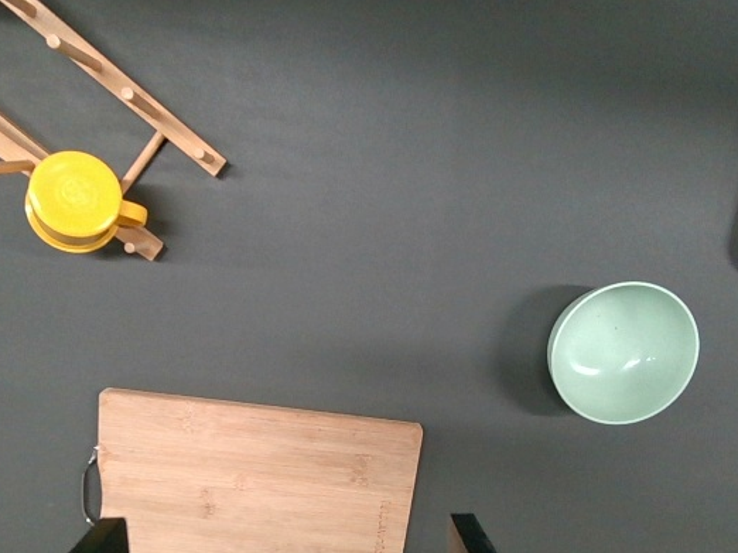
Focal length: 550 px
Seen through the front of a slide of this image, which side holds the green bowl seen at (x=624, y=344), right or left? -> right
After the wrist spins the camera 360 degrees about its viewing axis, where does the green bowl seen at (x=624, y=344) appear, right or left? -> right
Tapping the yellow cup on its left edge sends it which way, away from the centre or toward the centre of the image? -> toward the centre
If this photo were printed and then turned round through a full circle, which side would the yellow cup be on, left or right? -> left
